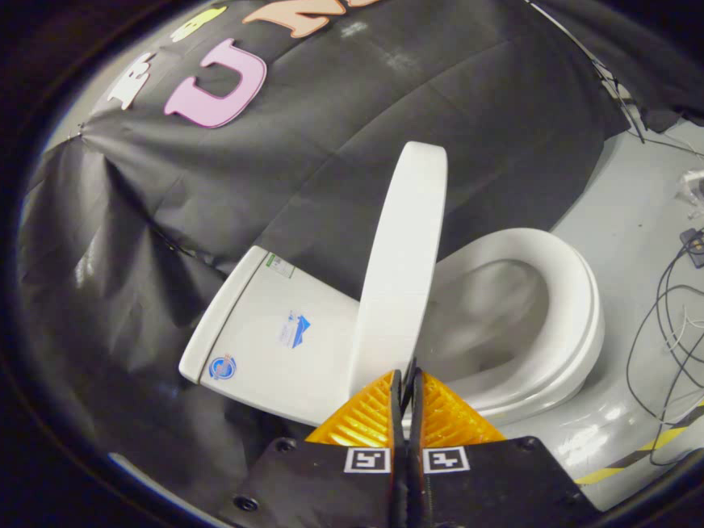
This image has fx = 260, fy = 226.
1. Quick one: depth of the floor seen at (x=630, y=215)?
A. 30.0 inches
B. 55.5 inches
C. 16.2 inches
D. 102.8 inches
C
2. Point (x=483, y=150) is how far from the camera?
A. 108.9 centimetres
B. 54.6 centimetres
B
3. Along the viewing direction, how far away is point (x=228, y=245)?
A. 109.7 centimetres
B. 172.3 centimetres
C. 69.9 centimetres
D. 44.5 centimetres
C
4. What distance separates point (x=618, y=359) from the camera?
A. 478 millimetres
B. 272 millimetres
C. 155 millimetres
B
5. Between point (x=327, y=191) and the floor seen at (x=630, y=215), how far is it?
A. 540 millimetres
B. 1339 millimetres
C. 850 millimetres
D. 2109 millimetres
C
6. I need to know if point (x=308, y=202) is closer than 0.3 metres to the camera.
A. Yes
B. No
B
